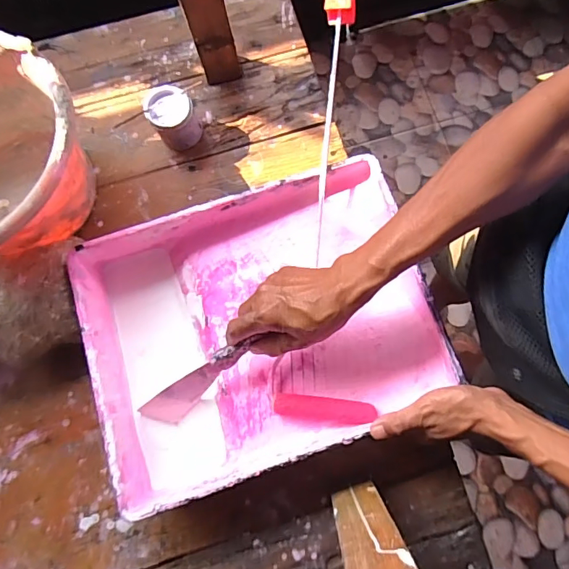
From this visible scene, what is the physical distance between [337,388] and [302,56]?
447 mm

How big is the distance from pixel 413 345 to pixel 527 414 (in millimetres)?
126

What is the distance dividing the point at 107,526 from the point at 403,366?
14.49 inches

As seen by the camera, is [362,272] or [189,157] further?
[189,157]

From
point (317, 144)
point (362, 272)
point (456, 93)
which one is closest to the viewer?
point (362, 272)

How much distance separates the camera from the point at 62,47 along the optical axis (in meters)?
0.643

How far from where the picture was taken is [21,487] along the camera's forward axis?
22.14 inches

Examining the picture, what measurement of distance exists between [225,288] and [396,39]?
4.175 ft

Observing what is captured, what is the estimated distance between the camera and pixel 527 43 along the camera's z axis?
1419 millimetres

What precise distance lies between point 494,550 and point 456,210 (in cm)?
118.8

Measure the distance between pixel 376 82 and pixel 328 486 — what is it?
1249 mm

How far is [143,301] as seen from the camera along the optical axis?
0.569 metres

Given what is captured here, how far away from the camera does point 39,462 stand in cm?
56.6

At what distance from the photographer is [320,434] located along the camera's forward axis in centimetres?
48.6

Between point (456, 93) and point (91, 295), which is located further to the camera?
point (456, 93)

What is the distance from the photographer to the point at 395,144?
54.46 inches

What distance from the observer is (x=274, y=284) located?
1.412ft

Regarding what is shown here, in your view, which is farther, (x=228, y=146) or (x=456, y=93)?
(x=456, y=93)

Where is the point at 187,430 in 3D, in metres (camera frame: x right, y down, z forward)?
(-0.106, 0.160, 0.547)

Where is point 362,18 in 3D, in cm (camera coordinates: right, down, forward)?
(24.4, -83.9, 137.1)

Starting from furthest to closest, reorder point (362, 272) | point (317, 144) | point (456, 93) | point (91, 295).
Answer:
point (456, 93), point (317, 144), point (91, 295), point (362, 272)

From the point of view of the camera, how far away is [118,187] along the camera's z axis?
0.608m

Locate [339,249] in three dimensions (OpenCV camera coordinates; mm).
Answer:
(63, -42, 526)
